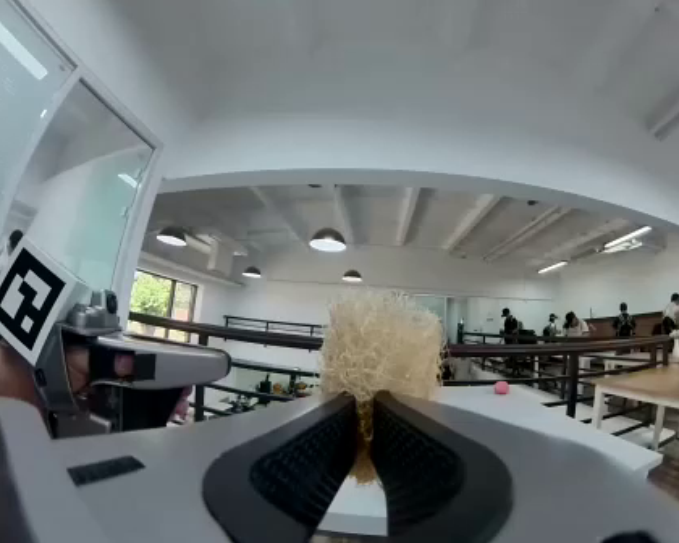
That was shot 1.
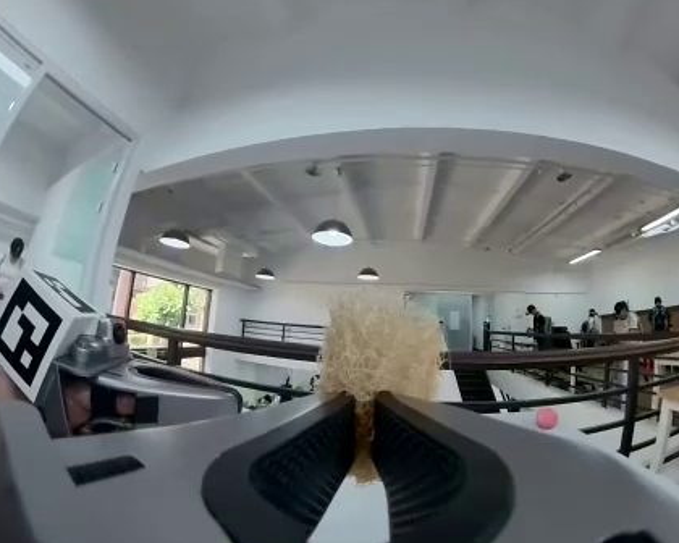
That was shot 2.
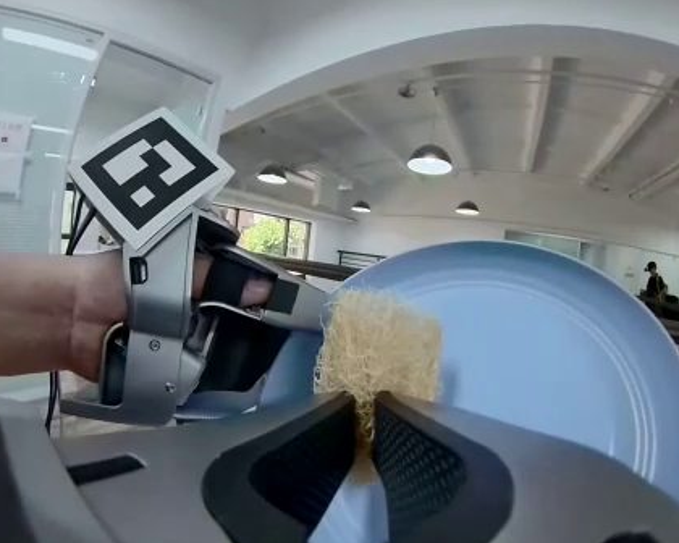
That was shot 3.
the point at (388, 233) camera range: 6.74 m
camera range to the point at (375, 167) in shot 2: 3.86 m
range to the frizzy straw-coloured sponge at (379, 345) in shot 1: 0.10 m
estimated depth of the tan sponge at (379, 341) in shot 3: 0.11 m
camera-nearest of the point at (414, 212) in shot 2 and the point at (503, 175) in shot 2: The point at (503, 175) in shot 2
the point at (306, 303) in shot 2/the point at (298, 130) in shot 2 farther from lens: The point at (306, 303) in shot 2
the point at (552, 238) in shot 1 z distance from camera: 4.51 m
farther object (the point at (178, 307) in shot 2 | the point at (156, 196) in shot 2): The point at (178, 307) in shot 2
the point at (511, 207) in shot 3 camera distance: 4.97 m
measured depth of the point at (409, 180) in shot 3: 6.27 m
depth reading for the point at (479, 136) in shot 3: 3.88 m
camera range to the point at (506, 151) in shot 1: 1.53 m
